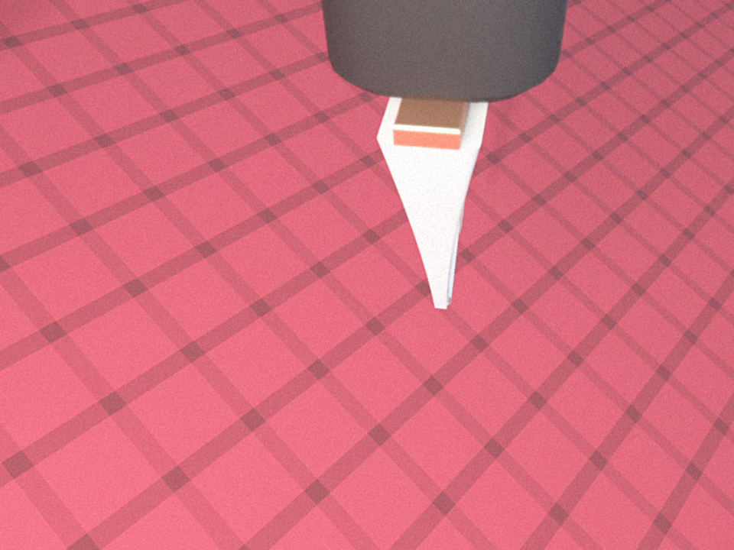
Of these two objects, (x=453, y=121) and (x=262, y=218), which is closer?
(x=453, y=121)

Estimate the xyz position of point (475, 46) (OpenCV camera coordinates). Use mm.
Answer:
(23, -49, 155)

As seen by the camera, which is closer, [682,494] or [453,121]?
[453,121]

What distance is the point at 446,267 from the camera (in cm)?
22.5

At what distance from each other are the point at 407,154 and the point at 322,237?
0.790 feet

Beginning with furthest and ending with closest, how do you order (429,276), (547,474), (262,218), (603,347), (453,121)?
1. (603,347)
2. (262,218)
3. (547,474)
4. (429,276)
5. (453,121)

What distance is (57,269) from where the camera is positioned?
1.136 ft

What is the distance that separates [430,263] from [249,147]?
241mm

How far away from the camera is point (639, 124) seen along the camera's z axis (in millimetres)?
598

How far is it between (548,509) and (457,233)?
6.64 inches

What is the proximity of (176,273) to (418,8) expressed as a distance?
247 millimetres

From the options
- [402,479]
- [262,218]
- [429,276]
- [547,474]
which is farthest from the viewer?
[262,218]

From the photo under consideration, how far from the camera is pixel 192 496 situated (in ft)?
1.00

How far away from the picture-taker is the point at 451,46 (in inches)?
6.15

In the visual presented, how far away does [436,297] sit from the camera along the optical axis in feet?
0.81

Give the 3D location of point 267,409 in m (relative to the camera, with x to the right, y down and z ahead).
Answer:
(-0.047, 0.063, 0.340)

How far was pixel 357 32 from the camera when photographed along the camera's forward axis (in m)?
0.16

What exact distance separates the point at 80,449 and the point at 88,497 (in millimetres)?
21

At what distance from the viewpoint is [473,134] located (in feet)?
0.57

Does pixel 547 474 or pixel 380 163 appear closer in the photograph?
pixel 547 474

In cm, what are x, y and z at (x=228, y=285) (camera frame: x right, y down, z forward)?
(-7.1, 0.5, 37.3)

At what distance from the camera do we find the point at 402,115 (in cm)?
17.0

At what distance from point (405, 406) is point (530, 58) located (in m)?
0.24
